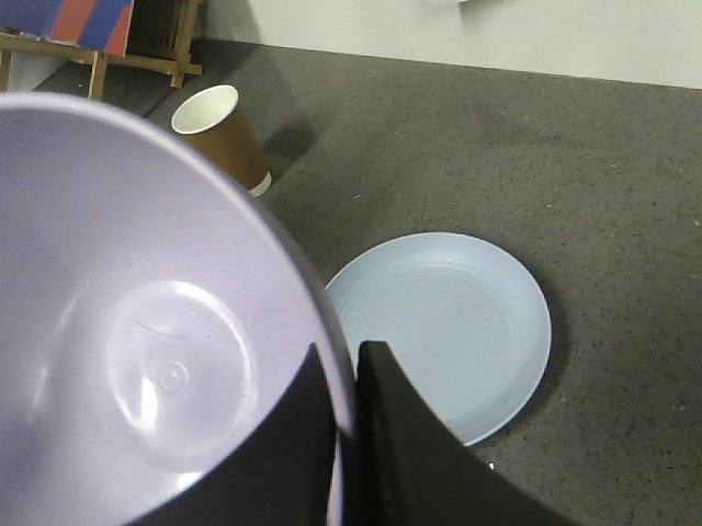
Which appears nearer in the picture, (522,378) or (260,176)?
(522,378)

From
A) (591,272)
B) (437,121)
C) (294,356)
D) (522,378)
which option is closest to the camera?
(294,356)

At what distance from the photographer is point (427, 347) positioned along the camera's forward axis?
48.5 centimetres

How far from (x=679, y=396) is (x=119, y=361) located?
403mm

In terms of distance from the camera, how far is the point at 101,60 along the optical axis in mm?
842

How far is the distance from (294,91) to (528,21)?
0.365m

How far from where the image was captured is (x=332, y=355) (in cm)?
10.0

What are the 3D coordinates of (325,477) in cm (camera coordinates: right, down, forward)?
(-0.4, 3.0, 7.1)

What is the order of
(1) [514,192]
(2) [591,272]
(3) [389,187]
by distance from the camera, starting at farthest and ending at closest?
(3) [389,187] > (1) [514,192] > (2) [591,272]

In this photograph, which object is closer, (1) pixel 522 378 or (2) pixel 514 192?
(1) pixel 522 378

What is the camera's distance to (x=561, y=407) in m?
0.427

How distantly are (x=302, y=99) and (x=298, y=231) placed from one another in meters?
0.283

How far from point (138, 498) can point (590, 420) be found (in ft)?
1.176

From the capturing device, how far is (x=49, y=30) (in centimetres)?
89.7

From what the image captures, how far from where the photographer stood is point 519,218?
557 millimetres

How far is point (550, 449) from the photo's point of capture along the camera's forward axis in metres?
0.409

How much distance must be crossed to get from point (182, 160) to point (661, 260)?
0.477m

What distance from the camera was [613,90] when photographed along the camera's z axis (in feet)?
2.078

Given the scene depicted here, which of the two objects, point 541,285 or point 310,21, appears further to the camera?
point 310,21

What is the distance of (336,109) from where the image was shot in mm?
788

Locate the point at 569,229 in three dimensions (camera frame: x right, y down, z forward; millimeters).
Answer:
(206, -17, 529)

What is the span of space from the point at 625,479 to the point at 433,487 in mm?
387

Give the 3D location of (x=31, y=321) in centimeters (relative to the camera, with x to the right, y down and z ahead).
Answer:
(-9.2, 2.1, 15.3)
